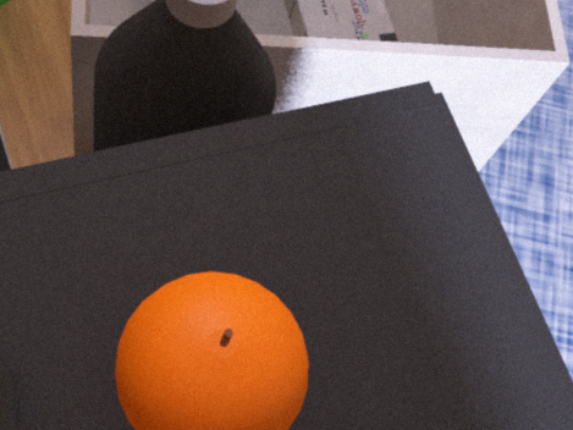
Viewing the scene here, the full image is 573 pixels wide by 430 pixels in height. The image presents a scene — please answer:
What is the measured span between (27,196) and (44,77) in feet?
1.263

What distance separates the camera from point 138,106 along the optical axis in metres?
0.413

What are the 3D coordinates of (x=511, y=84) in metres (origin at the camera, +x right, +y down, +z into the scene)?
(0.142, -0.082, 0.594)

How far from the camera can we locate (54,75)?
0.696 m

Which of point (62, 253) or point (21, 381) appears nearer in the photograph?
point (21, 381)

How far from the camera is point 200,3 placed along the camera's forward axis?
1.205 ft

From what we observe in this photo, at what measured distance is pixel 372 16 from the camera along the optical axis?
73.5 cm

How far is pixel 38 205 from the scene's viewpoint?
13.05 inches

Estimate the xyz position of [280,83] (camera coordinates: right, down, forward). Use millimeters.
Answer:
(-4, -81, 575)

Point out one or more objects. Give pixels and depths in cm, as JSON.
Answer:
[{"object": "box", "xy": [337, 5], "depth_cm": 73.3}]

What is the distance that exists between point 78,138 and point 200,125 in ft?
0.755

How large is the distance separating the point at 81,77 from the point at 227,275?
303 mm

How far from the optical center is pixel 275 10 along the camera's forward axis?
0.757 m

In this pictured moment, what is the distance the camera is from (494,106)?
2.027 ft

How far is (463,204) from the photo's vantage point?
0.366m

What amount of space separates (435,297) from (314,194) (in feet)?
0.196
